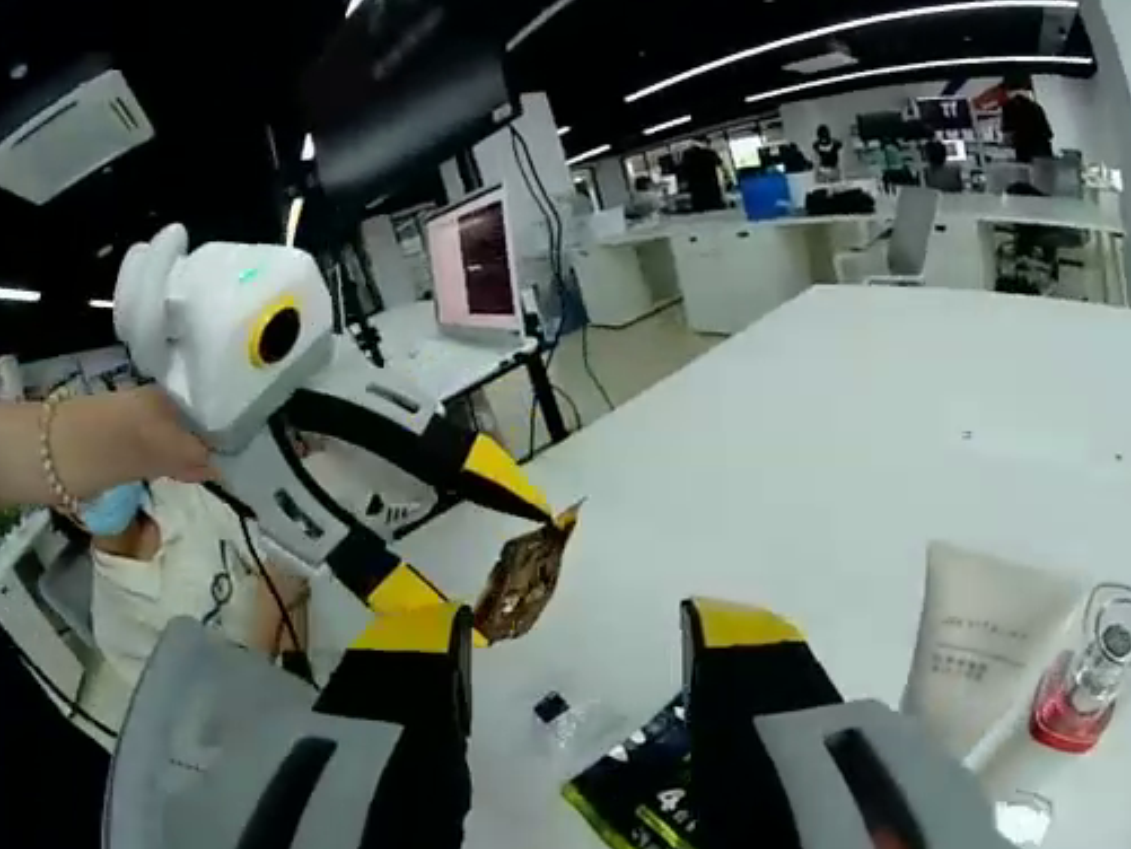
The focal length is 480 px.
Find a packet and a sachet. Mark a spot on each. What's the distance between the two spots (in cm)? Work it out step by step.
Packet: at (639, 791), depth ≈ 20.8 cm
Sachet: at (524, 576), depth ≈ 17.4 cm
Gap across the image ≈ 17.3 cm
Depth gap = 20.8 − 17.4 = 3.4 cm
Total distance = √(gap across the image² + depth gap²) = √(17.3² + 3.4²) = 17.6 cm
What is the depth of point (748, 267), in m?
2.553
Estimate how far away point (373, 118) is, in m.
0.632
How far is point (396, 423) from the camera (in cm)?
20.2
